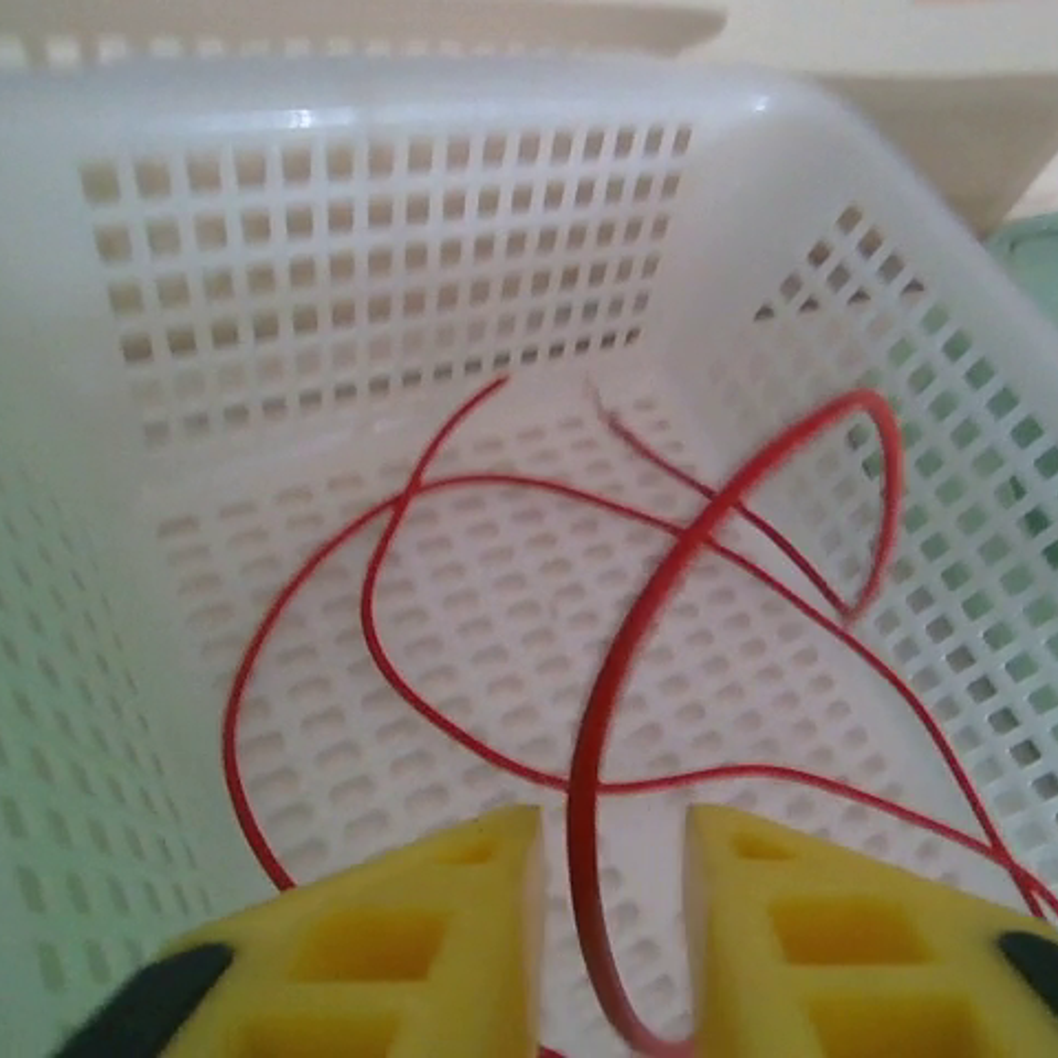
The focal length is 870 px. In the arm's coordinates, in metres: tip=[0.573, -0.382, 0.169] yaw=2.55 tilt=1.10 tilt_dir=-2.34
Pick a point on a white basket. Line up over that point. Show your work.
White basket: at (197, 298)
Where the gripper would land: (426, 1003)
Offset right in the picture ~ -0.080 m
Offset up in the picture ~ 0.141 m
Picture right, in the arm's axes = (cos(yaw), sin(yaw)) = (cos(2.55), sin(2.55)) = (-0.830, 0.558)
Picture up, in the arm's axes = (-sin(yaw), cos(yaw)) = (-0.558, -0.830)
Move = offset right * picture right + offset up * picture up = -0.080 * (-0.830, 0.558) + 0.141 * (-0.558, -0.830) = (-0.012, -0.162) m
Goal = tip + move = (0.573, -0.382) + (-0.012, -0.162) = (0.561, -0.544) m
Distance to move = sqrt((-0.012)**2 + (-0.162)**2) = 0.162 m
Lined up to begin with (within 0.02 m)? 0.162 >= 0.02, so no
